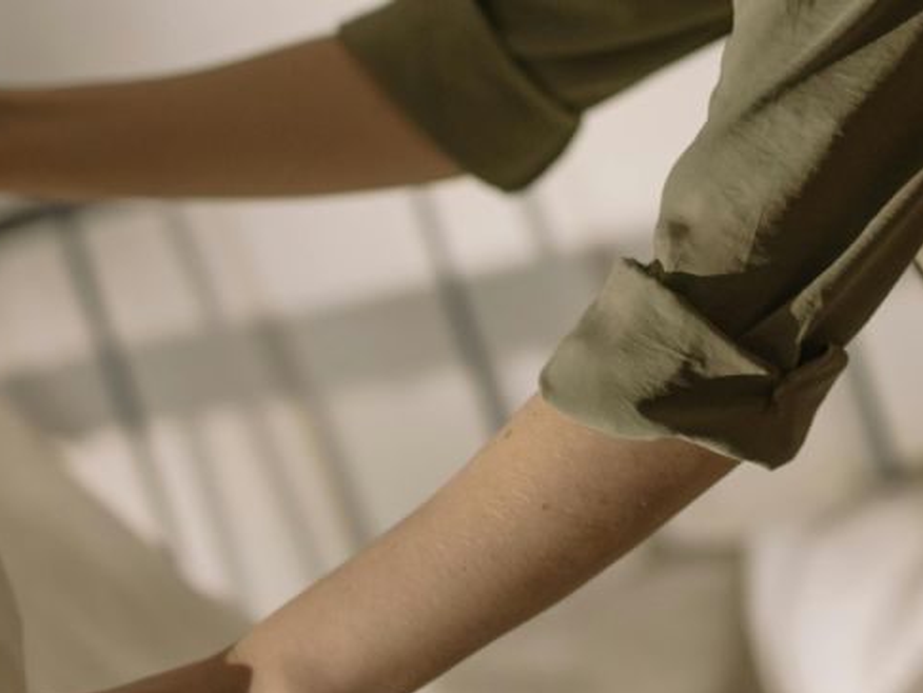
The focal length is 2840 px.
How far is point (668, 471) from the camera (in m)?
1.173
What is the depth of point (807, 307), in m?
1.150
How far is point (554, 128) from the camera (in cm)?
158.3
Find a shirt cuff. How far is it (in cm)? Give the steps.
Position in the image: (684, 376)
Edges: (562, 341), (813, 410)
Apparent span = √((813 - 562)² + (410 - 341)²) = 260 px
True span ≈ 10.5 cm
Depth = focal length · true span / apparent span = 2840 · 10.5 / 260 = 114.7 cm
